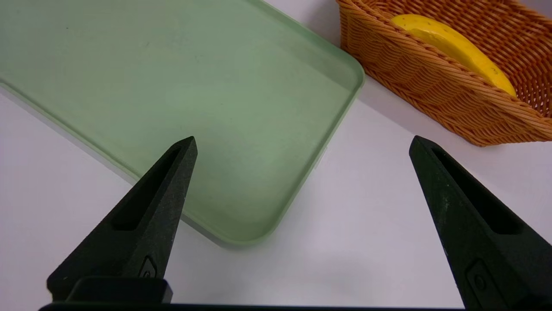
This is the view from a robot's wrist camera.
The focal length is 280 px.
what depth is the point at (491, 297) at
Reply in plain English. It's about 68 mm away.
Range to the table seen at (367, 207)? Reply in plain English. It's roughly 274 mm from the lens.
